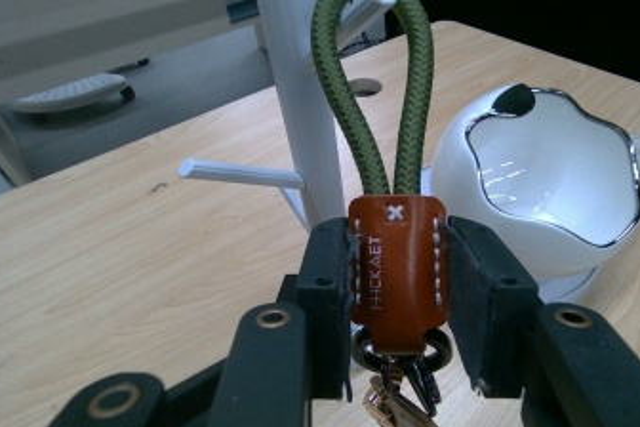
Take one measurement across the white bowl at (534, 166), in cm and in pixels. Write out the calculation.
True size ≈ 12.1 cm
Edges: (461, 113), (624, 239)
Size in pixels = √((624 - 461)² + (239 - 113)²) = 206 px
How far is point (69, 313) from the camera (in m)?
0.30
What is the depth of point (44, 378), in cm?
26.8
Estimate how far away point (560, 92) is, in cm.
28.8
